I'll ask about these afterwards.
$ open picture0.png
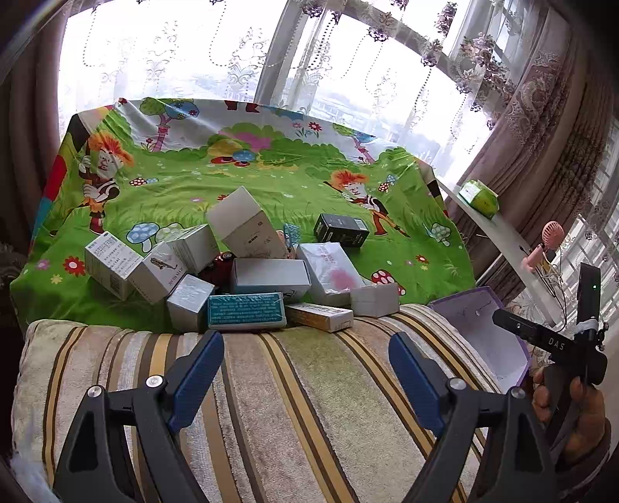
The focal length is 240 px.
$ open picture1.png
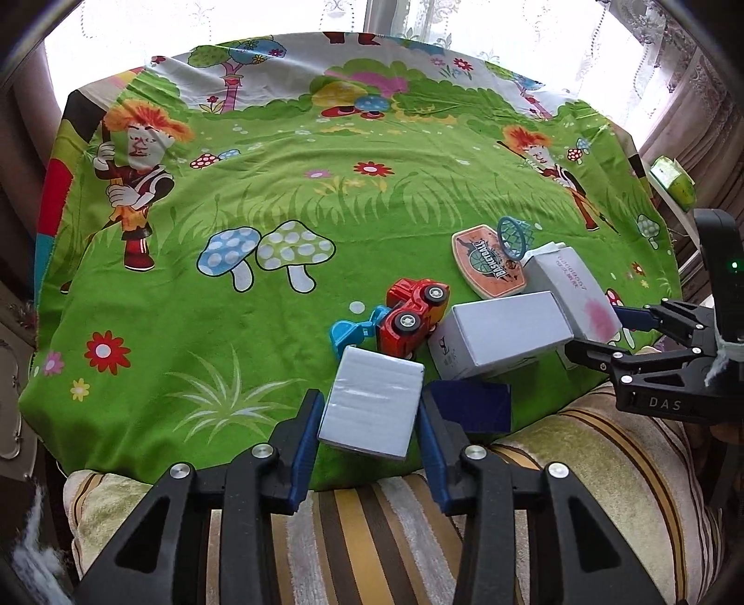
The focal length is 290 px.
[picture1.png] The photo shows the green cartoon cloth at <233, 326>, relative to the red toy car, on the left.
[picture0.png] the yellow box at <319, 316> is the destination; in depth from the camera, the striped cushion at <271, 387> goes farther
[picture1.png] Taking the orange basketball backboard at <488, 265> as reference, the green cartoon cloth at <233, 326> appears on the left side in the photo.
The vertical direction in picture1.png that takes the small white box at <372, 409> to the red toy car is up.
